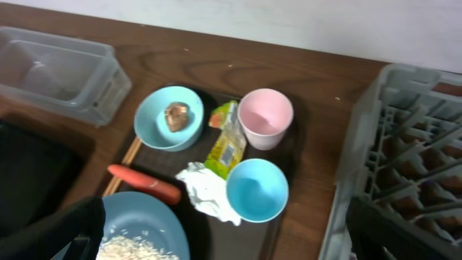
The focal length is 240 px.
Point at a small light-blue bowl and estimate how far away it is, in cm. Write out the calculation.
Location: (154, 134)
Opposite edges: (135, 118), (203, 118)
Apparent size = 203 - 135 = 68 px
Physical size ≈ 11.5 cm
Depth = focal length · physical size / apparent size = 240 · 11.5 / 68 = 40.6 cm
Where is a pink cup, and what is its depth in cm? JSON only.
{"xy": [265, 110], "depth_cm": 36.8}
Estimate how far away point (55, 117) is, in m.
0.486
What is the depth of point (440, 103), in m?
0.335
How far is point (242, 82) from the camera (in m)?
0.463
